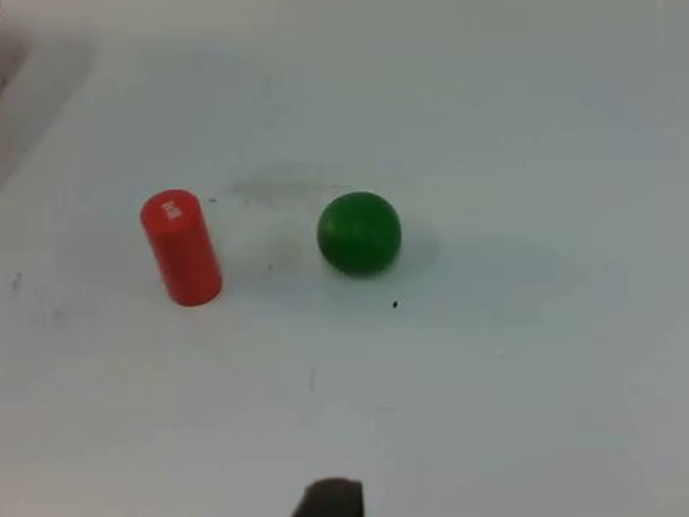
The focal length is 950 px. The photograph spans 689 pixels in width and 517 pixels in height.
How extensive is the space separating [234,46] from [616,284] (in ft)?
1.03

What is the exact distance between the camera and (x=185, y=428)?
45.7 cm

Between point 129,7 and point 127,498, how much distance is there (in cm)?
38.9

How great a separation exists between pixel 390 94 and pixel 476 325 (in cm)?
19.2

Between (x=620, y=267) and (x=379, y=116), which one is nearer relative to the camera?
(x=620, y=267)

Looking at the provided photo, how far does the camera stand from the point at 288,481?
433 mm

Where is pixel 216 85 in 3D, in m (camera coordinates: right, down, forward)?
(-0.082, -0.112, 0.629)

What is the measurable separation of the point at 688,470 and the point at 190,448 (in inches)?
8.95

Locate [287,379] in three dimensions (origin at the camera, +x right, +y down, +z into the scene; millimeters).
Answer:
(-28, 60, 470)

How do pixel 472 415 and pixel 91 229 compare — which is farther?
pixel 91 229

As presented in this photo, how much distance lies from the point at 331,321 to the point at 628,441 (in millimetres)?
159

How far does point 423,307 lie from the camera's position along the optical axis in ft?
1.62

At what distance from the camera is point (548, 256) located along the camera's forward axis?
1.675 ft

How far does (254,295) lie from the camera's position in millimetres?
509

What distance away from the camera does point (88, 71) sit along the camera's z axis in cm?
64.7

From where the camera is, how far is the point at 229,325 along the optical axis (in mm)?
496

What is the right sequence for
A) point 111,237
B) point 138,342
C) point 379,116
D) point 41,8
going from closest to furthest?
point 138,342 → point 111,237 → point 379,116 → point 41,8

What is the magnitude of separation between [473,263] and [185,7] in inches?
12.25

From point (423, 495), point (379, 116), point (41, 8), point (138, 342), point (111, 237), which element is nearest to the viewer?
point (423, 495)

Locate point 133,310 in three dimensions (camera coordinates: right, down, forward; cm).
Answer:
(-11.0, 2.8, 50.8)

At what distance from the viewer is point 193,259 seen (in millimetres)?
482

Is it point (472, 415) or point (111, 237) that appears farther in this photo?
point (111, 237)

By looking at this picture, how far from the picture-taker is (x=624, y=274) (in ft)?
1.63
